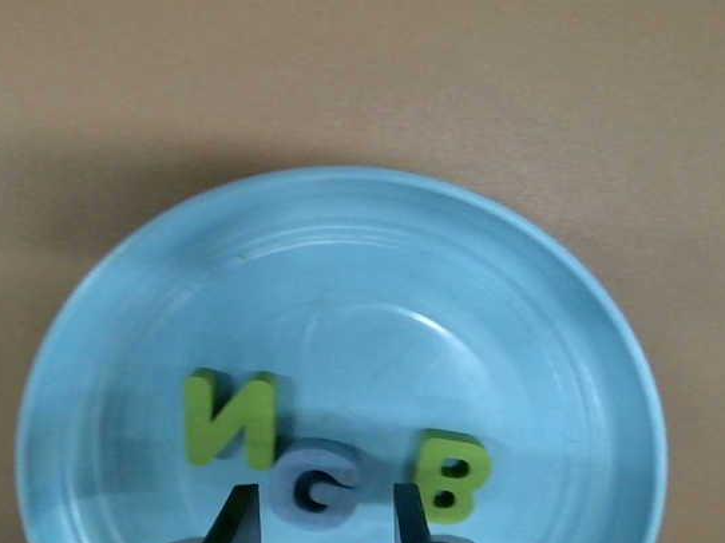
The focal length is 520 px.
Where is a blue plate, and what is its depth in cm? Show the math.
Position in the image: (404, 306)
Endpoints: (19, 436), (646, 366)
Apparent size = sqrt((646 - 19)**2 + (436 - 366)**2) = 631 px
Actual size ~ 18.5 cm
Distance = focal length * actual size / apparent size = 520 * 18.5 / 631 = 15.2 cm
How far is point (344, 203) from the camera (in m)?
0.15
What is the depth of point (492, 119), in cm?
15.6
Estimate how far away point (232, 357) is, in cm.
16.7
